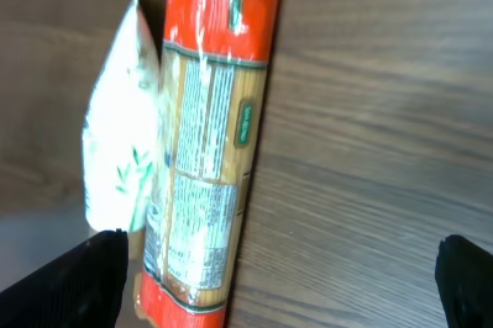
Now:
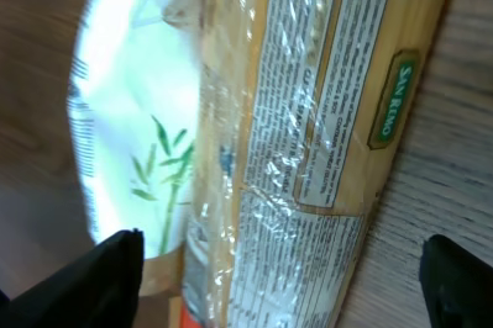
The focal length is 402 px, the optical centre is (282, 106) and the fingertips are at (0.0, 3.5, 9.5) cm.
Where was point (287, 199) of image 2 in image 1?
[196, 175]
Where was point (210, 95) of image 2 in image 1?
[160, 125]
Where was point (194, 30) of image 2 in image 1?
[155, 93]
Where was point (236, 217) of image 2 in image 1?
[172, 191]
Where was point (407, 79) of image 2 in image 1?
[250, 112]
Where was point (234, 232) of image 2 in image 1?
[171, 201]
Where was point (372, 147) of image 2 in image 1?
[237, 146]
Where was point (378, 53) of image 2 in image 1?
[233, 100]
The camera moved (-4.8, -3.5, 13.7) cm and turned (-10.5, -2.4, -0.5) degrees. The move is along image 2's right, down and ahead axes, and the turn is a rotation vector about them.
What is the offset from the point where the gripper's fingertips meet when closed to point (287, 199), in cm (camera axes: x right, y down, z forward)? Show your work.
Same point in image 1: (196, 175)
Lens distortion: small
With the camera's turn undone = (196, 175) rotated by (10.5, 2.4, 0.5) degrees = (214, 100)
Disparity in y = 100 - 199 = -99 px
Pixels from centre = 100 - 106 = -6 px
Depth = (focal length * move down - pixels from centre * move ahead) / disparity = (402 * (-3.5) - (-6) * 13.7) / (-99) = (-1407 - (-82.2)) / (-99) = -1324.8 / (-99) = 13.4 cm
Right of the camera = (x - centre x) * depth / focal length = (287 - 282) * 13.4 / 402 = 0.2 cm
Down from the camera = (y - centre y) * depth / focal length = (199 - 106) * 13.4 / 402 = 3.1 cm
From the fingertips = (right, down, depth) - fingertips = (0.2, 3.1, 13.4) - (0.0, 3.5, 9.5) = (0.2, -0.4, 3.9) cm
Would closing now pinch that exact spot? no
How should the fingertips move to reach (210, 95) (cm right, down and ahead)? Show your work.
Same point in image 1: (160, 125)
Lens distortion: small
With the camera's turn undone = (160, 125) rotated by (10.5, 2.4, 0.5) degrees = (177, 50)
Disparity in y = 50 - 95 = -45 px
Pixels from centre = 50 - 106 = -56 px
Depth = (focal length * move down - pixels from centre * move ahead) / disparity = (402 * (-3.5) - (-56) * 13.7) / (-45) = (-1407 - (-767.2)) / (-45) = -639.8 / (-45) = 14.2 cm
Right of the camera = (x - centre x) * depth / focal length = (210 - 282) * 14.2 / 402 = -2.5 cm
Down from the camera = (y - centre y) * depth / focal length = (95 - 106) * 14.2 / 402 = -0.4 cm
From the fingertips = (right, down, depth) - fingertips = (-2.5, -0.4, 14.2) - (0.0, 3.5, 9.5) = (-2.5, -3.9, 4.7) cm
Would closing now pinch that exact spot? no
